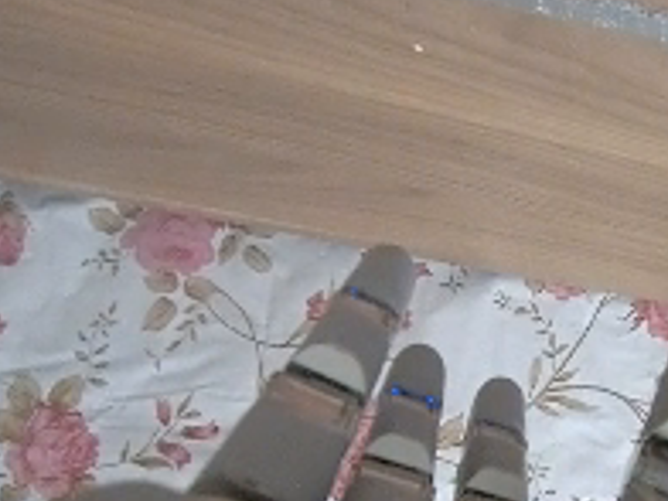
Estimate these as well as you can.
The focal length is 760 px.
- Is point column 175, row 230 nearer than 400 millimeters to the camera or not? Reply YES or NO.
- NO
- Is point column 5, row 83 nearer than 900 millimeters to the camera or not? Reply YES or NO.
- YES
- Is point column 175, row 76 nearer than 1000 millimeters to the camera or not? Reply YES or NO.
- YES
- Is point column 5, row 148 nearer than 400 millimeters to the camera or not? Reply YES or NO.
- NO
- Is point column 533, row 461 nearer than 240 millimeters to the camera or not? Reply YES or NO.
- NO
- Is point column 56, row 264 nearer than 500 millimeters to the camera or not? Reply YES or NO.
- NO
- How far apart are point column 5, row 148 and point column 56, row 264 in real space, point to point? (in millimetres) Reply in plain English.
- The distance separating point column 5, row 148 and point column 56, row 264 is roughly 78 millimeters.
